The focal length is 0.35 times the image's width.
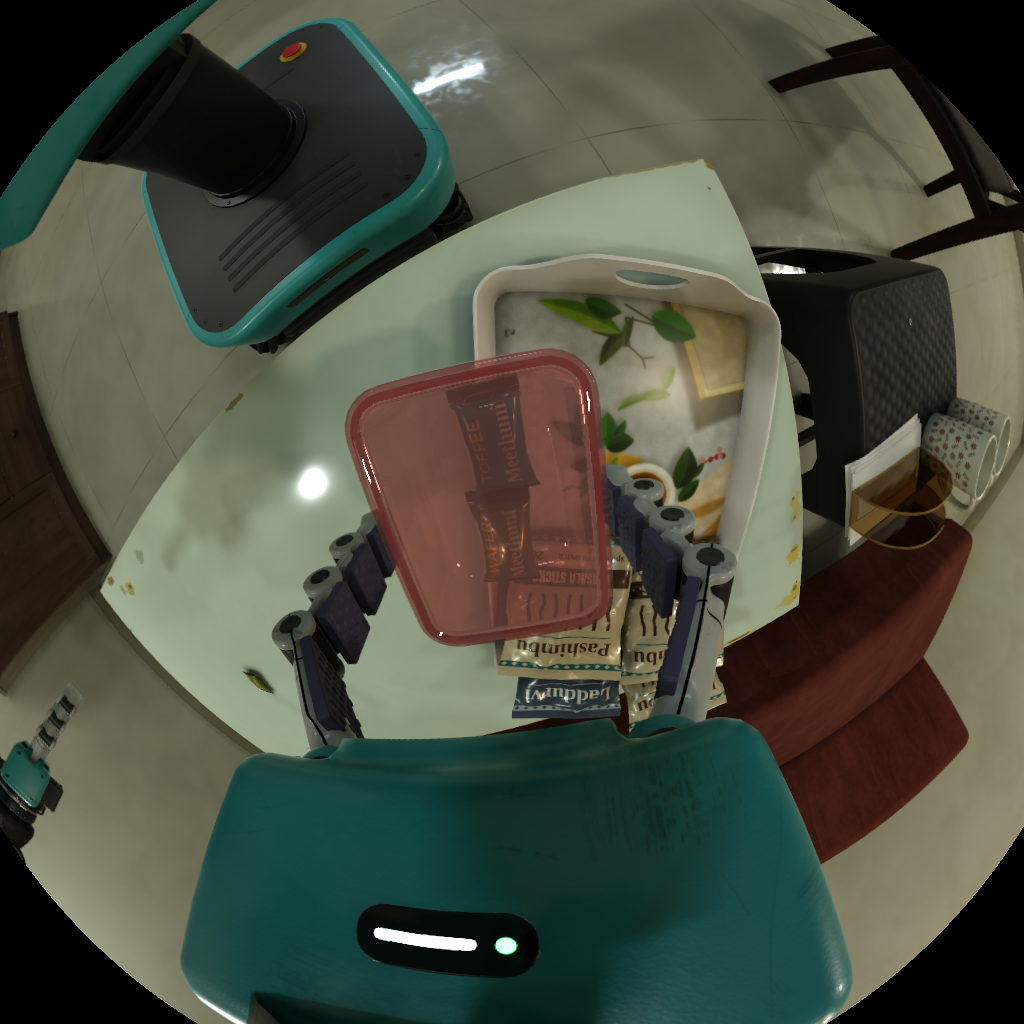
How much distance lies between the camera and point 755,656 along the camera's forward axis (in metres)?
0.647

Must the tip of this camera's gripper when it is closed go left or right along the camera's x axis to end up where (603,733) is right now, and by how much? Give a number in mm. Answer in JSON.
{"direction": "right", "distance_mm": 20}

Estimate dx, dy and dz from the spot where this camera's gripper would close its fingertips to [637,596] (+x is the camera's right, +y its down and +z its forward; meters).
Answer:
(0.121, 0.073, 0.159)

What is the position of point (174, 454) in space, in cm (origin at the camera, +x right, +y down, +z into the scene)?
(-91.0, -15.5, 66.7)

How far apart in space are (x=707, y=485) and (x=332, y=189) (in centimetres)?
56.2

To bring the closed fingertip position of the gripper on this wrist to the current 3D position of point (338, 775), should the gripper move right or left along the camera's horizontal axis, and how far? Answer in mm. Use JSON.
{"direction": "left", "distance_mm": 17}

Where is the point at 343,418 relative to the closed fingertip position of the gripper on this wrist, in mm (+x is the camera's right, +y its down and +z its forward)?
(-128, -79, 113)

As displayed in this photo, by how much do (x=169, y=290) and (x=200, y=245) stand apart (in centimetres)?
43.4

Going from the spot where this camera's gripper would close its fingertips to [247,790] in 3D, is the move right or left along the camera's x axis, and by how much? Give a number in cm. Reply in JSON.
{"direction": "left", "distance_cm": 3.2}

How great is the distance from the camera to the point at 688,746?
0.034 meters

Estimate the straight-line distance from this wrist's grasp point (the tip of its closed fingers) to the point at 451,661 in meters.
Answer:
0.301

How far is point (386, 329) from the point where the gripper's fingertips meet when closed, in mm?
184

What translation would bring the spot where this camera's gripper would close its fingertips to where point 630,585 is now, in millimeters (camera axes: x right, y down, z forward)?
(114, 63, 161)

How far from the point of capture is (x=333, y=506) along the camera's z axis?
0.298 meters

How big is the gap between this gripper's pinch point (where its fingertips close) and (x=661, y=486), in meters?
0.068

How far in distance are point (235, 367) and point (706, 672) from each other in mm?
913

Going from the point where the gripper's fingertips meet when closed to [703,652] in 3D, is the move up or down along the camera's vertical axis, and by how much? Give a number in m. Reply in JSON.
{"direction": "down", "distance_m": 0.026}

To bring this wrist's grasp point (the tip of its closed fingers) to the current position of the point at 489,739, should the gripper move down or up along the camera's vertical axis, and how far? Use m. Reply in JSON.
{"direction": "down", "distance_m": 0.029}

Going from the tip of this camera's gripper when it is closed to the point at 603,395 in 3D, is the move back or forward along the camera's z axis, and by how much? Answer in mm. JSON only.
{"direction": "forward", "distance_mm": 109}

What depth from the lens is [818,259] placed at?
367mm
